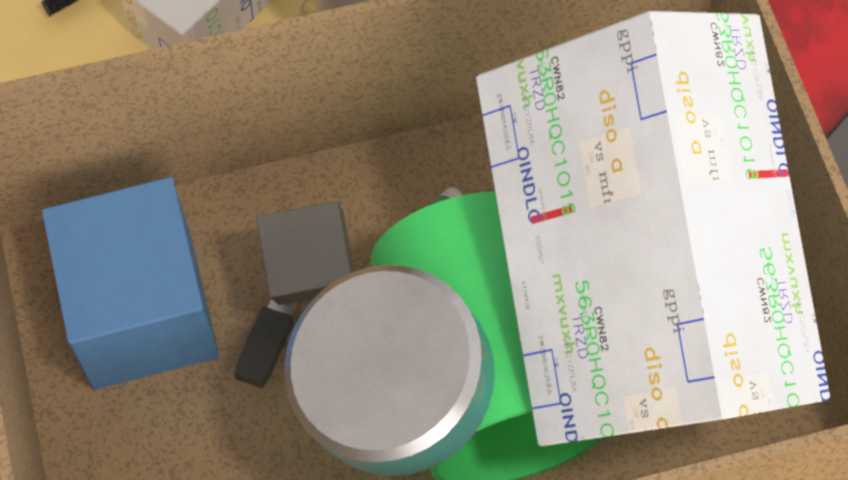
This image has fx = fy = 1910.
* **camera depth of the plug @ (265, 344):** 92.5 centimetres
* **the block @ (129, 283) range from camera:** 88.5 centimetres
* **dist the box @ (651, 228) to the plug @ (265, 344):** 25.1 centimetres
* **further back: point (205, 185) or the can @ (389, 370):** Point (205, 185)
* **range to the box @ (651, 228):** 74.4 centimetres
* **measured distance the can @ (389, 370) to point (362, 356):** 1.3 centimetres
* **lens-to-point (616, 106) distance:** 75.4 centimetres
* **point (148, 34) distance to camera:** 100.6 centimetres
